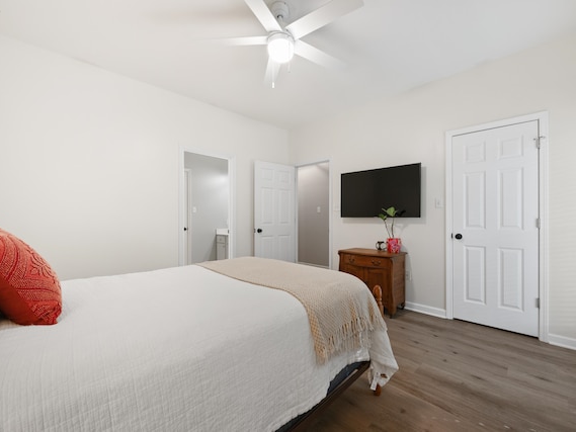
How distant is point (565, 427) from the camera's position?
140 cm

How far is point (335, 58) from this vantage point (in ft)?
7.76

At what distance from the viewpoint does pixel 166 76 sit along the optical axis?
3.06m

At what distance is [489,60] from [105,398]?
12.3 feet

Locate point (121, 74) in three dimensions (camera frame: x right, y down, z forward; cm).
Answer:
(-181, -156, 305)

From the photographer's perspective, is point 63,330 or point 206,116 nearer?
point 63,330

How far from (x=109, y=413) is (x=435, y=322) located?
3.06 m

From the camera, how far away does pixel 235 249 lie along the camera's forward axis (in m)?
4.08

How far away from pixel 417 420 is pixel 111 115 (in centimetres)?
378

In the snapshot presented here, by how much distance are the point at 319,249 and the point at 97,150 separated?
406 centimetres

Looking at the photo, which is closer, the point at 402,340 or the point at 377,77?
the point at 402,340

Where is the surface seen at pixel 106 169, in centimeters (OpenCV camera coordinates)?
(-193, -50, 297)

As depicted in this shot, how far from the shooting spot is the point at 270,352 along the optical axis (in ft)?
3.58

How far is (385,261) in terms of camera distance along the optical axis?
3019 millimetres

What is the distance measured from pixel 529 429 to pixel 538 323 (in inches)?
56.1

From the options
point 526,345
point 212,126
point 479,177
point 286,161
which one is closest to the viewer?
point 526,345

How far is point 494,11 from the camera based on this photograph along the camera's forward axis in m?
1.96

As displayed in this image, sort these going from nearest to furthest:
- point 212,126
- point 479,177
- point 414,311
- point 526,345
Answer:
point 526,345, point 479,177, point 414,311, point 212,126

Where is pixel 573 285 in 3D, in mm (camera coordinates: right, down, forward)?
(2489, 608, 2221)

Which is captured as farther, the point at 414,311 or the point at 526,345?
the point at 414,311

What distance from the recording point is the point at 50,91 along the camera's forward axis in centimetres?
266

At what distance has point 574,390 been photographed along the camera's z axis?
5.54 ft

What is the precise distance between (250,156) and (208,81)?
1.34 m
